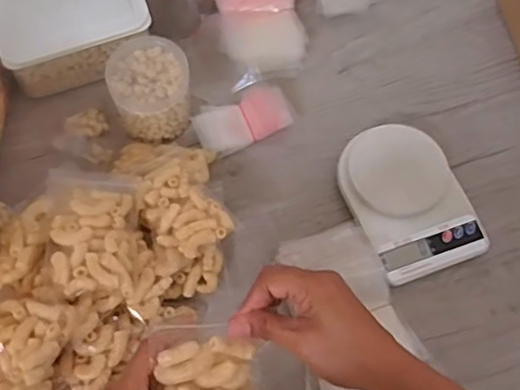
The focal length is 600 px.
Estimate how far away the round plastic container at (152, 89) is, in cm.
72.8
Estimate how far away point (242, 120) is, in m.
0.734
